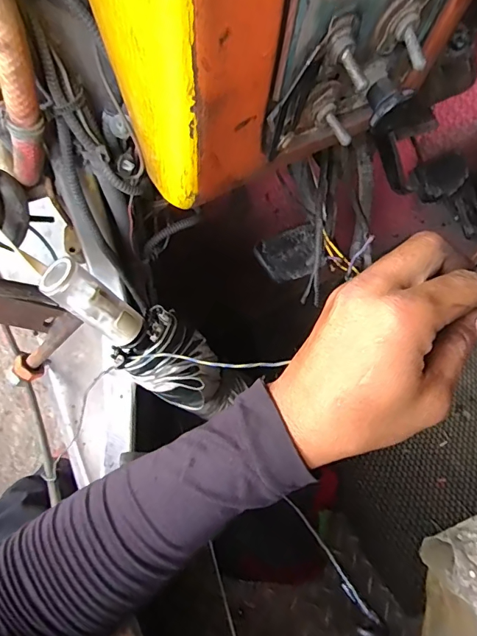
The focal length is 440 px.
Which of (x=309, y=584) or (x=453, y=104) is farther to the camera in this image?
(x=453, y=104)

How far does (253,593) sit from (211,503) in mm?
333

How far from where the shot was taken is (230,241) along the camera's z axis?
72.2 centimetres

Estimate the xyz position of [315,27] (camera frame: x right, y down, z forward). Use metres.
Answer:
(0.032, -0.120, 0.181)

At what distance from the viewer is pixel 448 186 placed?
619 millimetres

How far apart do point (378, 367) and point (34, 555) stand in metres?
0.22

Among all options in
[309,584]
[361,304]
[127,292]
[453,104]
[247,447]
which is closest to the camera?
[361,304]

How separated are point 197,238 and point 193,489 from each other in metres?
0.52

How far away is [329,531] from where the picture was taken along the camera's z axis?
52.0 centimetres

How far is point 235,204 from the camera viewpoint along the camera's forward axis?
70.0cm

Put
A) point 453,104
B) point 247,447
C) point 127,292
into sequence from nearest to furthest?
point 247,447 → point 127,292 → point 453,104

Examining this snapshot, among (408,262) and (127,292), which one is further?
(127,292)

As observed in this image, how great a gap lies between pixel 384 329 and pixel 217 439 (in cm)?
11.2

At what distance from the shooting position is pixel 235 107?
19.7cm

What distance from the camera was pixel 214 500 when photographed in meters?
0.24

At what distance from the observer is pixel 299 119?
0.23 metres

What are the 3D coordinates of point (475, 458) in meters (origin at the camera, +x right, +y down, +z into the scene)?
(0.306, 0.182, 0.567)

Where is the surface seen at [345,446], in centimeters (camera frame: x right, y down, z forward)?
(5.4, 6.5, 22.1)

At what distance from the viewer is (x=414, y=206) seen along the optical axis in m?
0.78

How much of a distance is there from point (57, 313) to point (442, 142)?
735 millimetres

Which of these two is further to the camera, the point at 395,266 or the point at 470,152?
the point at 470,152

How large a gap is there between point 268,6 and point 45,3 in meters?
0.16

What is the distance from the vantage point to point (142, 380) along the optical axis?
15.17 inches
